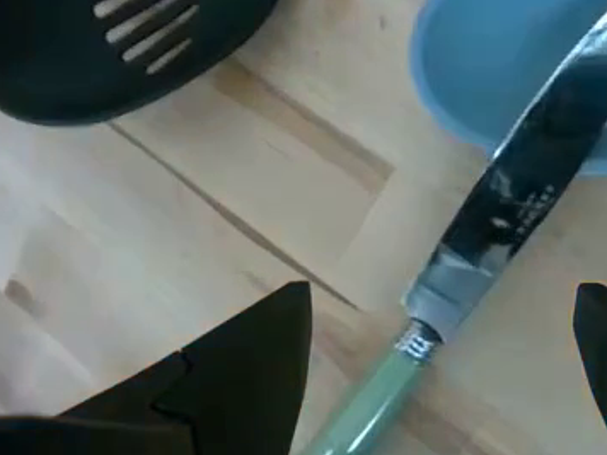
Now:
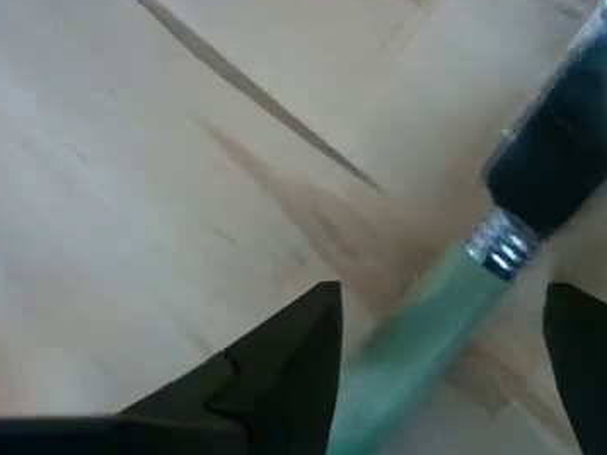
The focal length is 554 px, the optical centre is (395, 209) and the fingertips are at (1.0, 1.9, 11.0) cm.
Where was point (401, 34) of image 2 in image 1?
[363, 211]
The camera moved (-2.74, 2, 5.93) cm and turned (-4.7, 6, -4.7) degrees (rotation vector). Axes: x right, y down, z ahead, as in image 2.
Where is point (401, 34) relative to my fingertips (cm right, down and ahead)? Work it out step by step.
Match in image 1: (363, 211)
Lens distortion: small
With the camera's turn undone = (363, 211) rotated by (4.7, -6, 4.7) degrees = (306, 160)
Disparity in y = 160 - 34 = 126 px
Pixels from centre = 160 - 209 = -49 px
Depth = (focal length * move down - pixels from centre * move ahead) / disparity = (554 * 2 - (-49) * 5.93) / 126 = (1108 - (-290.57)) / 126 = 1398.57 / 126 = 11.1 cm
Right of the camera = (x - centre x) * depth / focal length = (401 - 395) * 11.1 / 554 = 0.1 cm
Down from the camera = (y - centre y) * depth / focal length = (34 - 209) * 11.1 / 554 = -3.5 cm
Offset = (right, down, depth) - fingertips = (0.1, -3.5, 11.1) - (1.0, 1.9, 11.0) = (-0.9, -5.4, 0.1) cm
If I closed now, would that point be between the fingertips? no
